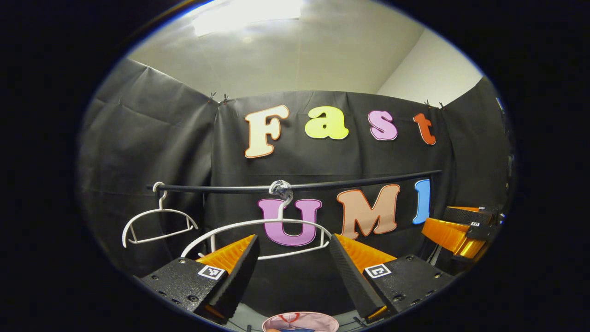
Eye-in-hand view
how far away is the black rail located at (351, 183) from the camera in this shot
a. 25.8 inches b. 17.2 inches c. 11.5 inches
c.
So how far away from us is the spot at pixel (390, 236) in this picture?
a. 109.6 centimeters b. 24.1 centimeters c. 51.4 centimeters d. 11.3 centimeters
c.
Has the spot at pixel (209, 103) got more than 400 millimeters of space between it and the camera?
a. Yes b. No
a.
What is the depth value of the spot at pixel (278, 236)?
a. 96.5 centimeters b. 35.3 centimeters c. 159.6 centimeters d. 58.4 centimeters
d.
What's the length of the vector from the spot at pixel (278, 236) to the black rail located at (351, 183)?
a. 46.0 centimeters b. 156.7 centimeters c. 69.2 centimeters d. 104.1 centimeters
a.
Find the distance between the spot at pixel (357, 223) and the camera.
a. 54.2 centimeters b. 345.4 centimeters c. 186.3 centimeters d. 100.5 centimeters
a.
